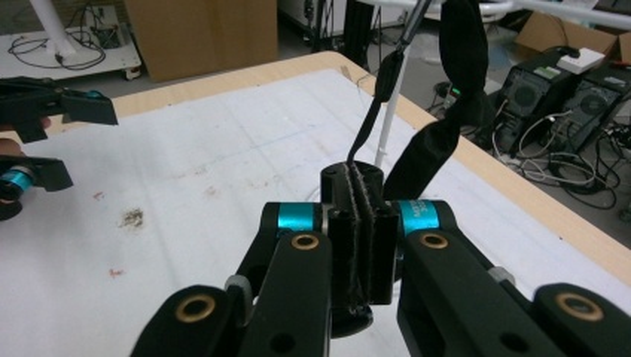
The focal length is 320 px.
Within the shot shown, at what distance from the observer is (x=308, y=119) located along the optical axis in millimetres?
429

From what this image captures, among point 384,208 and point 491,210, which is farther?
point 491,210

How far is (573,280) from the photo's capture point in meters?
0.273

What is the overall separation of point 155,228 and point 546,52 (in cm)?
166.5

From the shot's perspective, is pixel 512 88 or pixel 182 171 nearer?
pixel 182 171

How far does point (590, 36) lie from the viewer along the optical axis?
1.810 m

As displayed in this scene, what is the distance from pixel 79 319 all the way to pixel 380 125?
364 millimetres

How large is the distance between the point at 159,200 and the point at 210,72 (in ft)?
5.768

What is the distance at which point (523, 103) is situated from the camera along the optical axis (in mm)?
1306

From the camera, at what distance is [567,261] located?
0.941 feet

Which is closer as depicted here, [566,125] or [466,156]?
[466,156]

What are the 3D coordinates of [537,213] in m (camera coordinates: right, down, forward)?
(0.242, 0.038, 0.349)

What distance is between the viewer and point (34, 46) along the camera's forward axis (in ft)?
6.243

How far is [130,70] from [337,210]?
2.106m

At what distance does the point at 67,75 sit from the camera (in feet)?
5.530

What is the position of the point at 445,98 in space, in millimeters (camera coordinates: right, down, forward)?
(692, -420, 1711)

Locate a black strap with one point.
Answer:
[377, 104]

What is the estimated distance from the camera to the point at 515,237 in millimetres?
304
